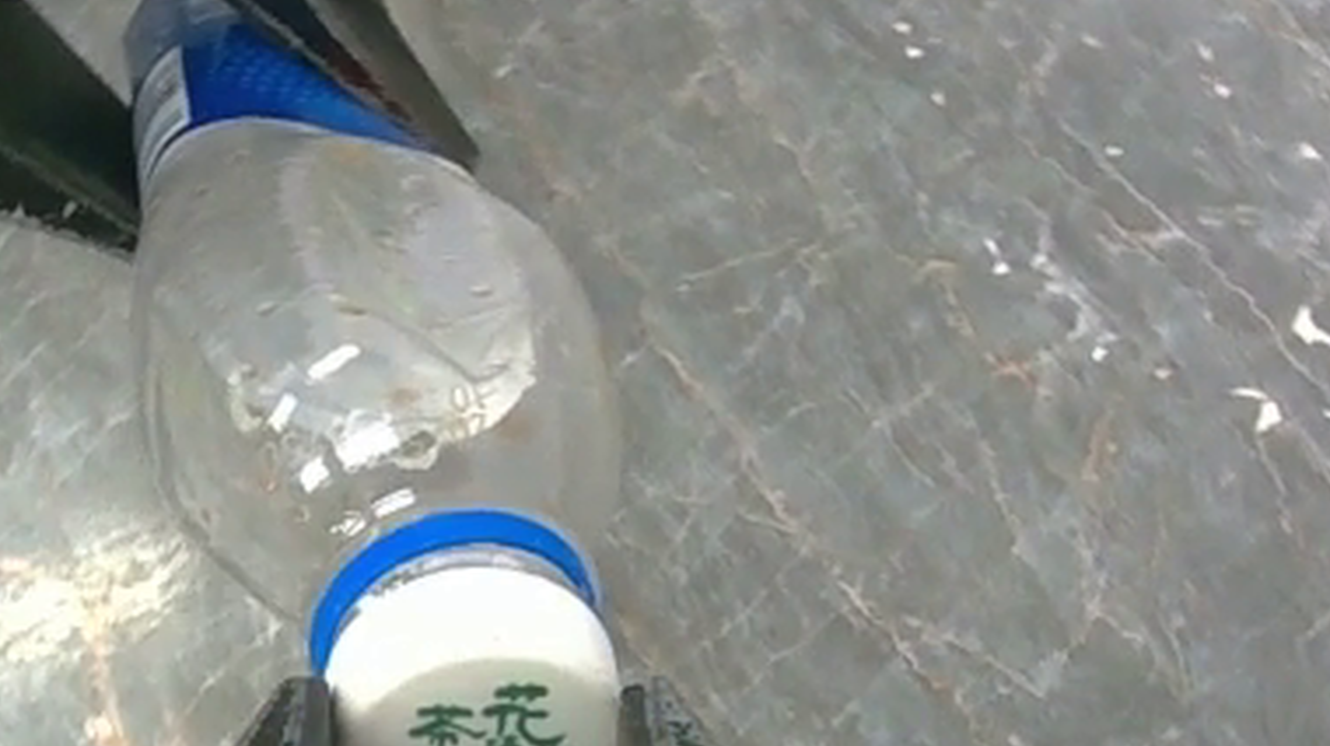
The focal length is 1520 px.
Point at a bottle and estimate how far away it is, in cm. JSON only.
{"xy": [369, 334], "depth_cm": 18.3}
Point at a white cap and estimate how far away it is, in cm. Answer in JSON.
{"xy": [470, 670], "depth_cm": 14.4}
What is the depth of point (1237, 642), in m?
0.351
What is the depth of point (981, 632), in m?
0.353
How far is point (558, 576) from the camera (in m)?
0.157
